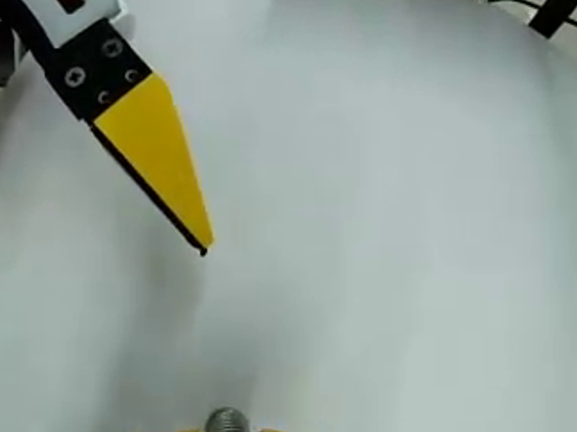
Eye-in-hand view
The surface at column 368, row 172 sits 18 cm from the camera.
From where the picture was taken, the surface at column 290, row 93 is about 19 cm away.
The camera sees the surface at column 147, row 170 at a depth of 10 cm.
